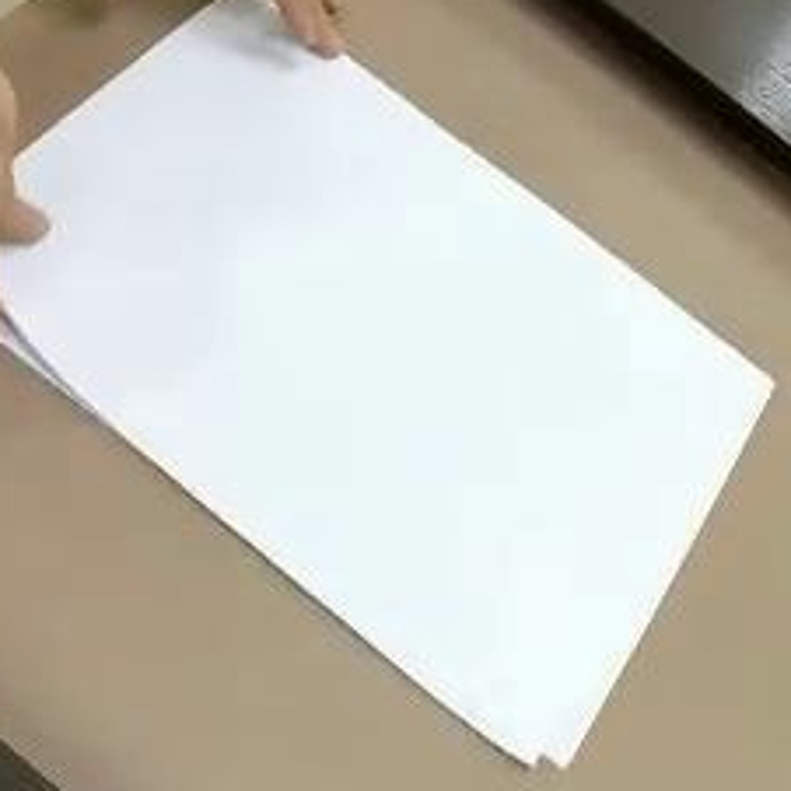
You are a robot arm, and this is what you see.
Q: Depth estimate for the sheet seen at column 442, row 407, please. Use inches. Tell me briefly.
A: Measured from the camera, the sheet seen at column 442, row 407 is 19.2 inches away.
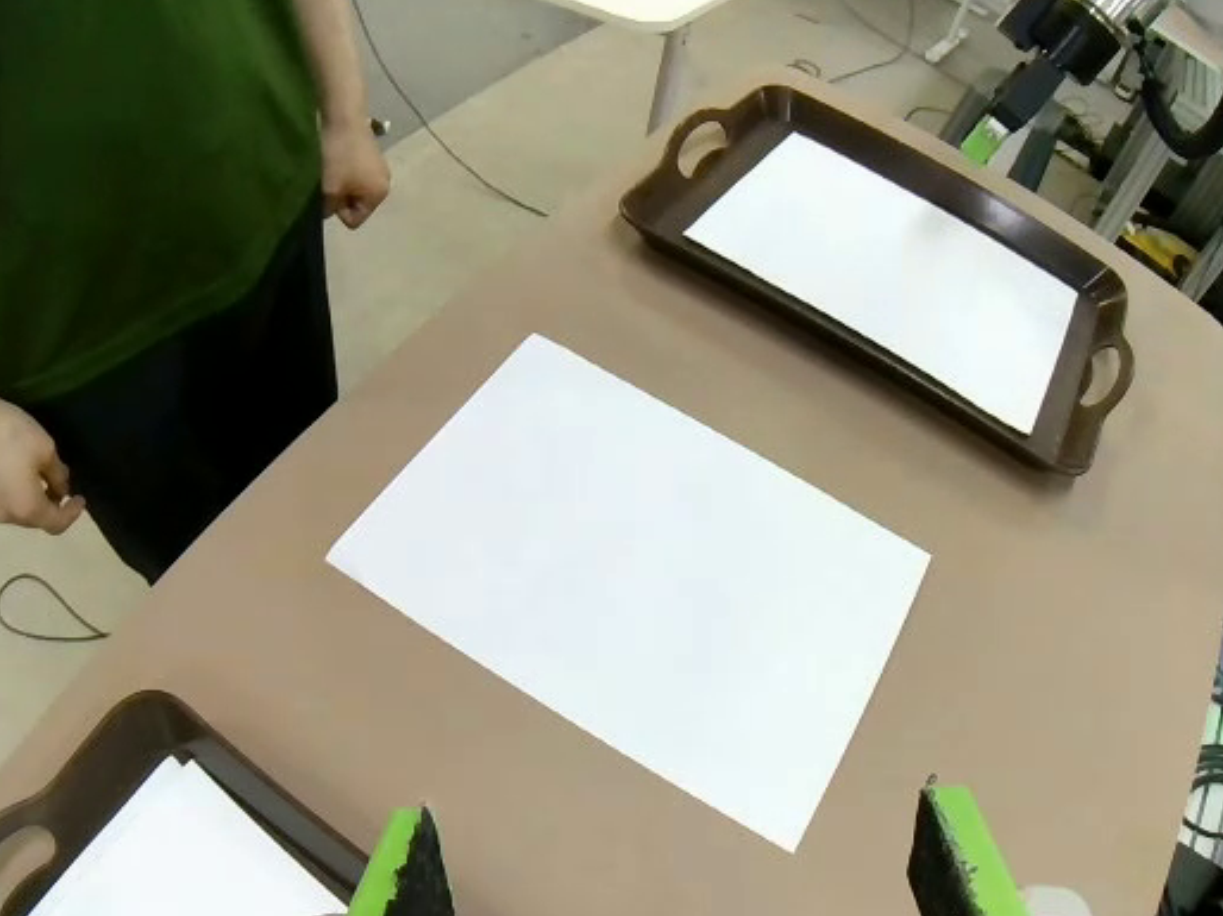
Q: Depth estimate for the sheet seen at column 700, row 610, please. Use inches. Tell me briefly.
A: Measured from the camera, the sheet seen at column 700, row 610 is 18.8 inches away.
